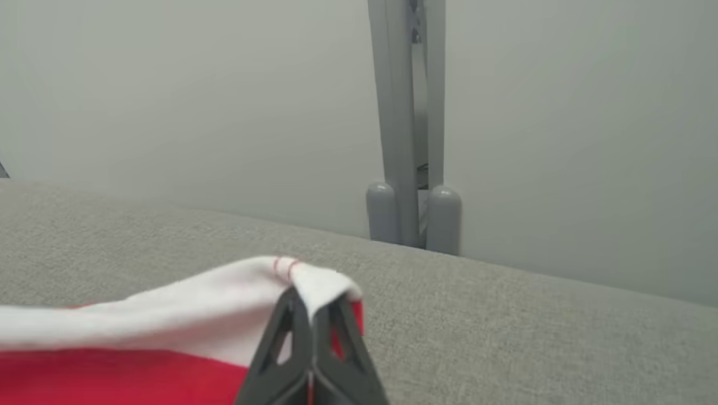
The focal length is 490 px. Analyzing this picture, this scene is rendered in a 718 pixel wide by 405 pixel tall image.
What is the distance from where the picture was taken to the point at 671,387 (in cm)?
22.8

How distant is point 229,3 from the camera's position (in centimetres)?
54.5

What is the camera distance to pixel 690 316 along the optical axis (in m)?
0.271

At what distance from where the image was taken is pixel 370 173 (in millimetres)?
606

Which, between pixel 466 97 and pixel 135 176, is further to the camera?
pixel 135 176

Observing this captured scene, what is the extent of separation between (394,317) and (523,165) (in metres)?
0.313

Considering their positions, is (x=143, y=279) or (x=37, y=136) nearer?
(x=143, y=279)

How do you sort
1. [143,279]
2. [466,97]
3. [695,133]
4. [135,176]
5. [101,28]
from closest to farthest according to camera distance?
[143,279] → [695,133] → [466,97] → [101,28] → [135,176]

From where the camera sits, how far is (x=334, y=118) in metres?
0.578

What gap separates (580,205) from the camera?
522mm

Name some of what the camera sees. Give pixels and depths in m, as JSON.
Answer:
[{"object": "grey post", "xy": [403, 60], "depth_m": 0.510}]

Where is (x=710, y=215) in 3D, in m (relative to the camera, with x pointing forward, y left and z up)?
(0.468, -0.314, -0.012)

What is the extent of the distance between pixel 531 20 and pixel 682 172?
189mm

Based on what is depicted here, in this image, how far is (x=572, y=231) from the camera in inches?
21.33

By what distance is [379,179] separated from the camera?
60.7 centimetres

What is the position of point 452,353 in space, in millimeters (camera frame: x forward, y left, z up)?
(246, -45, -75)

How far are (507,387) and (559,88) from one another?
32.1 centimetres

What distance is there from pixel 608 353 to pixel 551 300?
42 mm
